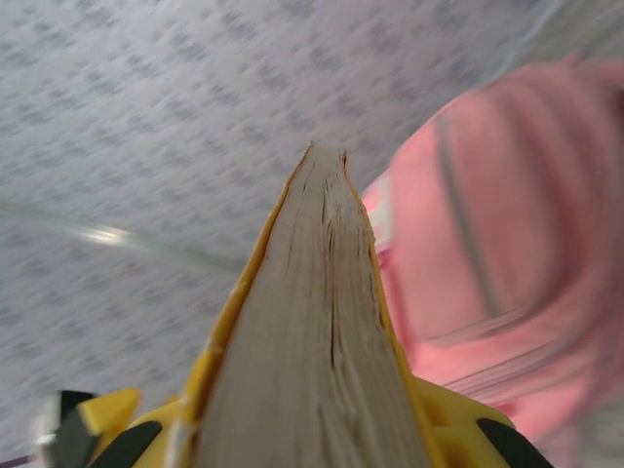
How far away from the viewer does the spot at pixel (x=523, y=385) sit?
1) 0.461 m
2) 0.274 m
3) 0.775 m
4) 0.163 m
2)
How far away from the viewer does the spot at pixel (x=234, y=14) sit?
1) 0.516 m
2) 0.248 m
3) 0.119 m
1)
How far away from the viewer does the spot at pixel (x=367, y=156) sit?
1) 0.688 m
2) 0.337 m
1)
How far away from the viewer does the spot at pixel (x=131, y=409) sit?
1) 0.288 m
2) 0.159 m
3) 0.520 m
1)
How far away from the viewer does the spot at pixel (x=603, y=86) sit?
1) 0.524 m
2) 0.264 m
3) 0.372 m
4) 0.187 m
2)
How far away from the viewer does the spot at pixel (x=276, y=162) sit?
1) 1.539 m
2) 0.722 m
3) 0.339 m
2)
